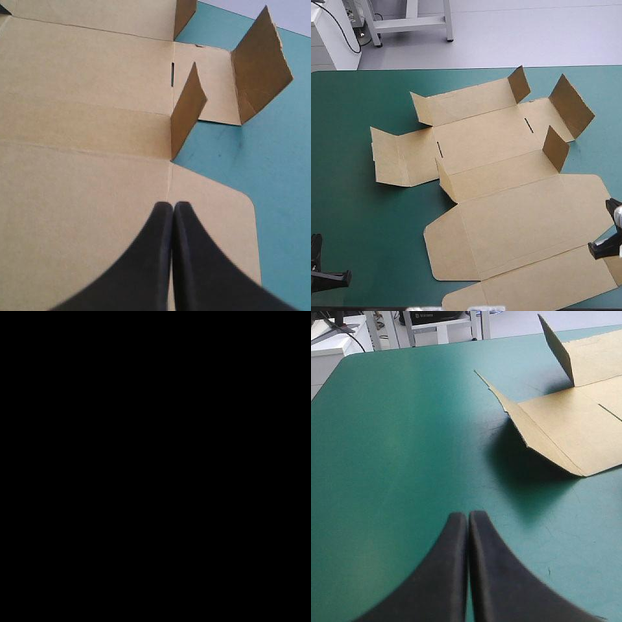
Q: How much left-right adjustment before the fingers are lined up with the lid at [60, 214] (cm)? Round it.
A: Left 11 cm.
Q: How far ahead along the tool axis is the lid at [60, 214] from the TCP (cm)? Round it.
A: 18 cm.
